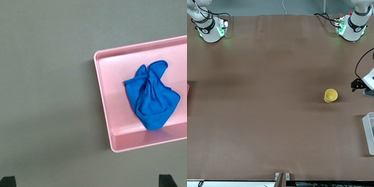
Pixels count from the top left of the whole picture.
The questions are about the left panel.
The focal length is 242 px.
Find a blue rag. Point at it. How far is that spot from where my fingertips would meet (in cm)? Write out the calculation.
Where the fingertips would meet: pixel (87, 179), depth ~ 16.4 cm
Blue rag: pixel (152, 97), depth ~ 62.8 cm
Forward = object depth - fingertip depth = 62.8 - 16.4 = 46.4 cm
Right of the fingertips ~ 13.7 cm
Down from the fingertips ~ -4.5 cm
Total distance = sqrt(forward**2 + right**2 + down**2) = sqrt(46.4**2 + 13.7**2 + (-4.5)**2) = 48.6 cm
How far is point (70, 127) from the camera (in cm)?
65.8
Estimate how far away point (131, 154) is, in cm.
67.2
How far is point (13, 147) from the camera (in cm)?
65.8
